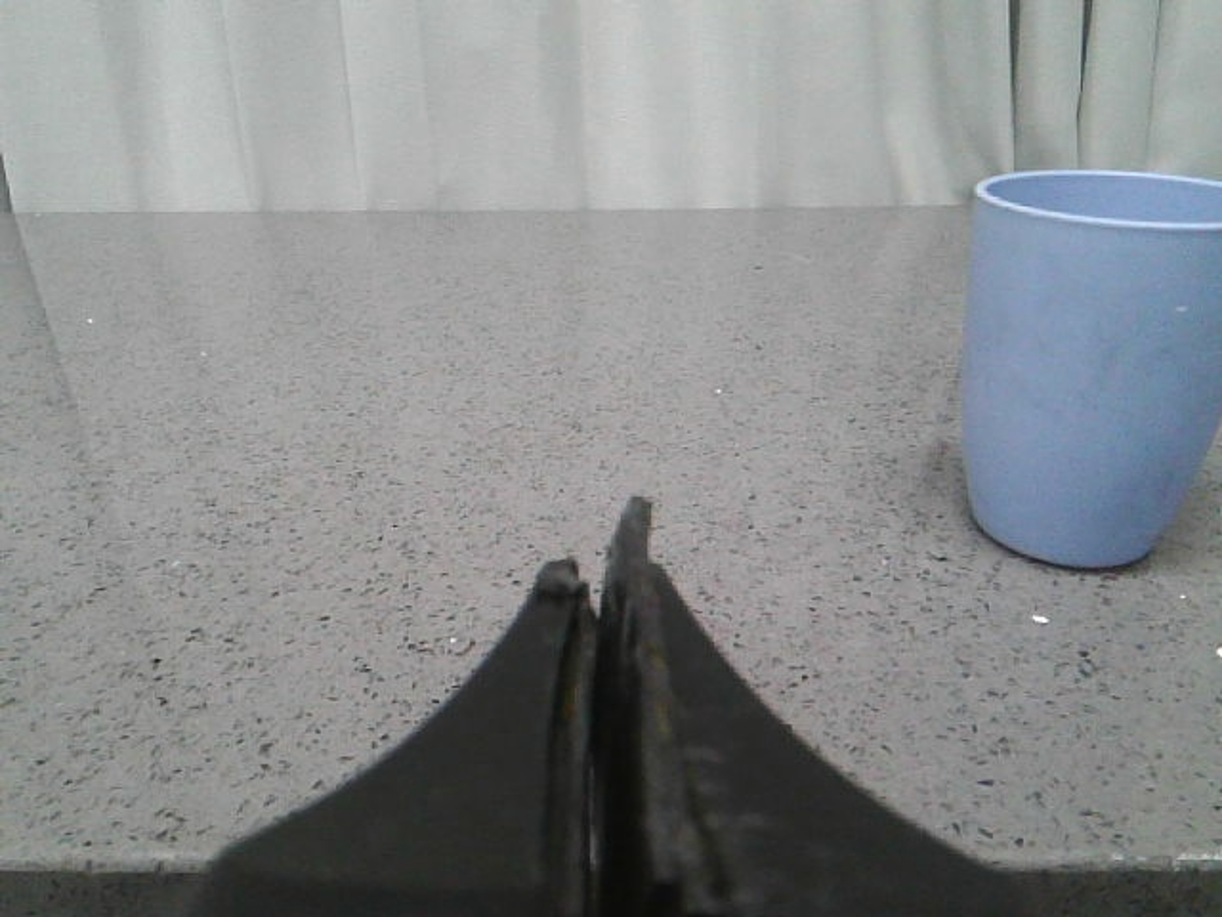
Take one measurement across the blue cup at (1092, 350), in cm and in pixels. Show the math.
True span ~ 12.0 cm
Edge pixels: (1092, 172), (1092, 566)
Span in the image = 566 - 172 = 394 px
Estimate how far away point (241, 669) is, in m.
0.243
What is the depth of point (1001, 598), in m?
0.268
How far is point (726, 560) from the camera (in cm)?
28.7
